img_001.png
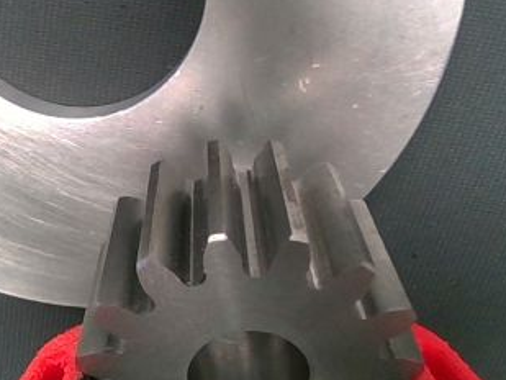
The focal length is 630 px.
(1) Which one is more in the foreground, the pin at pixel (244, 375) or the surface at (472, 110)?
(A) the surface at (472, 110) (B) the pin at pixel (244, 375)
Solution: B
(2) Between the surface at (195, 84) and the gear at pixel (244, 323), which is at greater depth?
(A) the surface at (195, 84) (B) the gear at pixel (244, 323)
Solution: A
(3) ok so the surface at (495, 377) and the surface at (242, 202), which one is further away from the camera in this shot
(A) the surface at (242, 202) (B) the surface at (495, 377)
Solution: B
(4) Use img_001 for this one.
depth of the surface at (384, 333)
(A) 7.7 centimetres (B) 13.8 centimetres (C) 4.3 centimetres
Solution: A
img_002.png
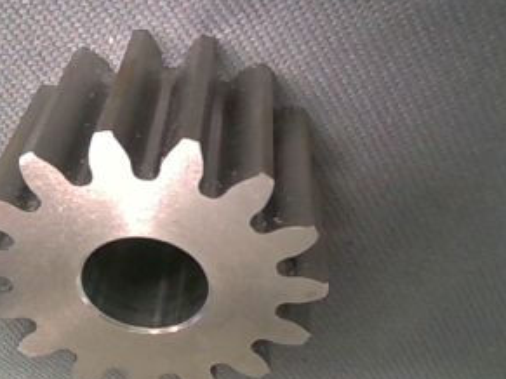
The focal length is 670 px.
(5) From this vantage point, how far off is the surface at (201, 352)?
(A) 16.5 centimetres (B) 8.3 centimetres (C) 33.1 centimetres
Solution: B
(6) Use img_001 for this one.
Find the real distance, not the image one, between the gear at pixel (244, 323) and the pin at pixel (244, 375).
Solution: 1.6 centimetres
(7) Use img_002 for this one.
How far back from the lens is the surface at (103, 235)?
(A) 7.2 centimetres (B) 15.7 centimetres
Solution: A
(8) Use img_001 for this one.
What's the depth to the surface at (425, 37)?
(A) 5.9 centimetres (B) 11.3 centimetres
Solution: B
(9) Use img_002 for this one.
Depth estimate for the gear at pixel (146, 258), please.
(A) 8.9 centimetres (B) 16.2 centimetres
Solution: A
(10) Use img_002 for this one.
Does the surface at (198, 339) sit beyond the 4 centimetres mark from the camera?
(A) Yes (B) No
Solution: A
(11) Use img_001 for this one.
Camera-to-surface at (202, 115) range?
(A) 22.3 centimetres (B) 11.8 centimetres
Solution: B
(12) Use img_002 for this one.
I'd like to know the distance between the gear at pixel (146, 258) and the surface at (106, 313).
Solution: 1.2 centimetres
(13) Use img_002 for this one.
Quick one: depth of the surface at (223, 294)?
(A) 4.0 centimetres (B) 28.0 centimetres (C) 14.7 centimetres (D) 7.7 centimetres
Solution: D
